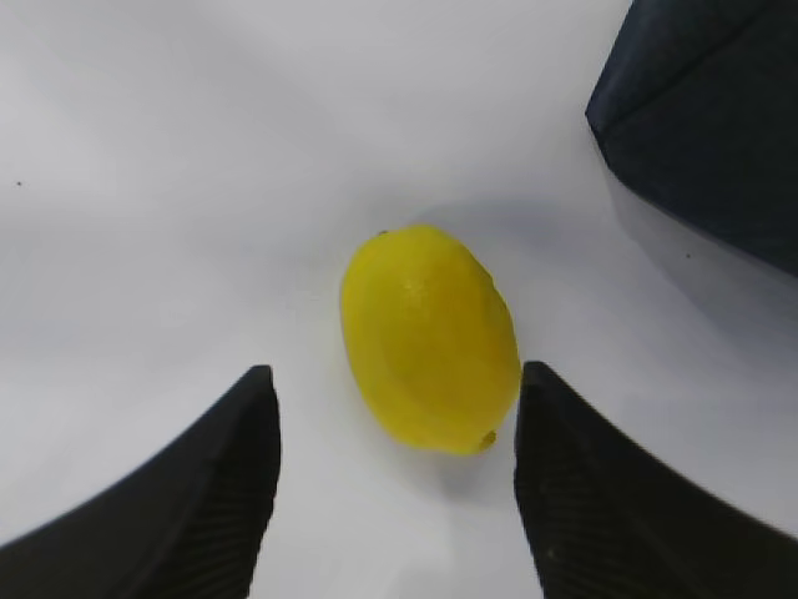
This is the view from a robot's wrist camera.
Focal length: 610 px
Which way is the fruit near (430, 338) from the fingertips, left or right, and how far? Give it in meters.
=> Approximately 0.010 m right.
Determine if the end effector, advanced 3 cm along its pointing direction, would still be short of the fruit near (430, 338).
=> yes
